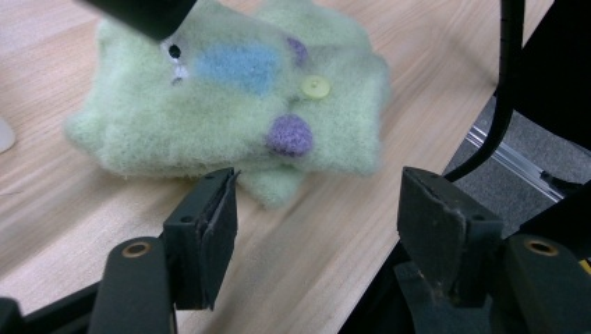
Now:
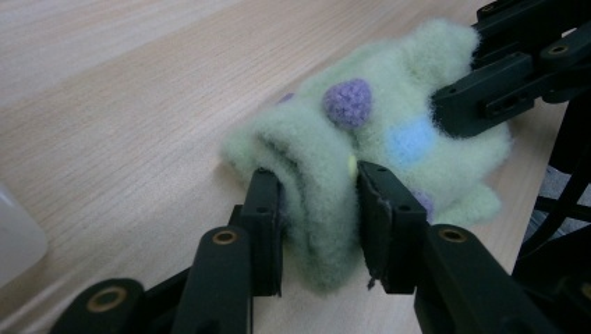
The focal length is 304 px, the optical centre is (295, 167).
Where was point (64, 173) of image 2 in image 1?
[34, 98]
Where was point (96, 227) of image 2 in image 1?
[54, 133]
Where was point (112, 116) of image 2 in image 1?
[74, 62]
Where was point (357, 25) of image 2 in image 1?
out of view
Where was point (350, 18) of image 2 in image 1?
out of view
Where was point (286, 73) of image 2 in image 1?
hidden
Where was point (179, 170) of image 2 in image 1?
hidden
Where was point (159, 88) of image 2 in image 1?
hidden
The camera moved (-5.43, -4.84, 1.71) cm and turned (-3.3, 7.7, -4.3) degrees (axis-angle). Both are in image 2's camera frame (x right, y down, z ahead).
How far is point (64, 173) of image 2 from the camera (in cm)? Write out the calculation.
Match in image 1: (34, 98)
Lens distortion: small
With the camera's turn undone = (34, 98) rotated by (3.3, -7.7, 4.3) degrees = (-45, 44)
Shift in y = 44 - 173 = -129 px
Pixels from centre = 44 - 167 = -123 px
Depth = (focal length · move down - pixels from centre · move ahead) / shift = (304 · (-4.84) - (-123) · 1.71) / (-129) = (-1471.36 - (-210.33)) / (-129) = -1261.03 / (-129) = 9.8 cm
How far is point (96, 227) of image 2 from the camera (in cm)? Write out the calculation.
Match in image 1: (54, 133)
Lens distortion: small
With the camera's turn undone = (54, 133) rotated by (3.3, -7.7, 4.3) degrees = (-20, 87)
Shift in y = 87 - 227 = -140 px
Pixels from centre = 87 - 167 = -80 px
Depth = (focal length · move down - pixels from centre · move ahead) / shift = (304 · (-4.84) - (-80) · 1.71) / (-140) = (-1471.36 - (-136.8)) / (-140) = -1334.56 / (-140) = 9.5 cm
